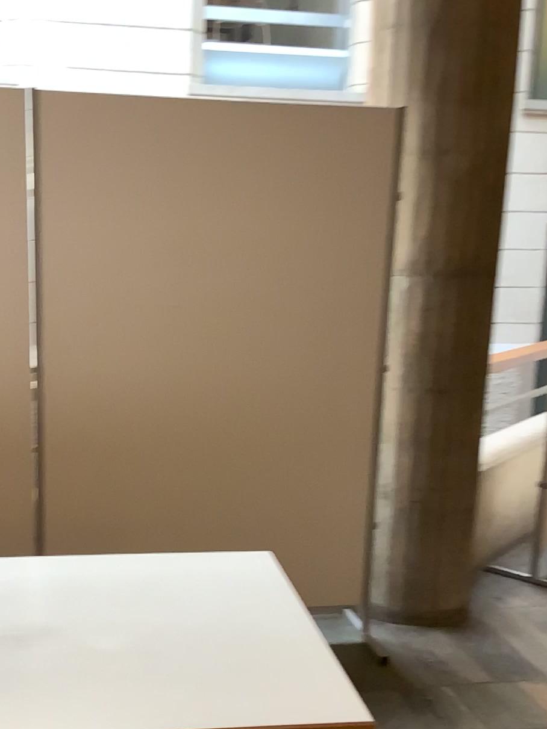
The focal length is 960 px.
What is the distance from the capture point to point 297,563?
353cm

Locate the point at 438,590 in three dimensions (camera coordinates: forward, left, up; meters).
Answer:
(3.80, -0.65, -0.89)

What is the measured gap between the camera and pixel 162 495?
336 cm

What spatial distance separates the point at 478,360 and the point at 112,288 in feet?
4.65

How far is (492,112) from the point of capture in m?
3.53

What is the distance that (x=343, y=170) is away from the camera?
3.33m

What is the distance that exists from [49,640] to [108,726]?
1.14ft

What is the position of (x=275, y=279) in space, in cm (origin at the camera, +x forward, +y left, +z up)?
(333, -1, 29)

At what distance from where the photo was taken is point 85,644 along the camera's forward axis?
1847 mm

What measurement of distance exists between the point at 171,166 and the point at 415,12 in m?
1.05

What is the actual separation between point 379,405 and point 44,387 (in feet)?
4.04

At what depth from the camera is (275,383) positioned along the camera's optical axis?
3397 mm

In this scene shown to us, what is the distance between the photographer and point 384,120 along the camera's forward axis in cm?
335

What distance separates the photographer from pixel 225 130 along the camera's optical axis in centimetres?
321

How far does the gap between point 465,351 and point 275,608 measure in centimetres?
181

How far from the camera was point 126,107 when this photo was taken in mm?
3112

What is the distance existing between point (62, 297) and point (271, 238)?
73cm

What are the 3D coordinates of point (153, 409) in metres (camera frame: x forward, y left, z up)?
(3.30, 0.41, -0.16)
